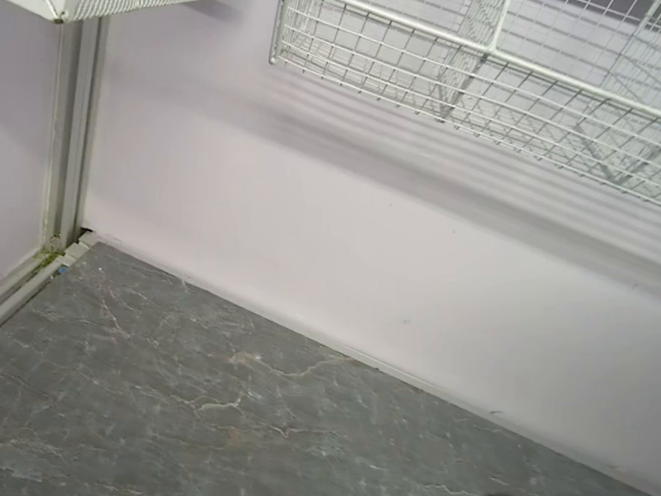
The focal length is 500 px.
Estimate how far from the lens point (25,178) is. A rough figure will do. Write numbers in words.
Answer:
forty-five centimetres
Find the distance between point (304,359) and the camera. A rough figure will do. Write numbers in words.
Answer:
fifty-two centimetres
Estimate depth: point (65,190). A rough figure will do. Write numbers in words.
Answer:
fifty-one centimetres
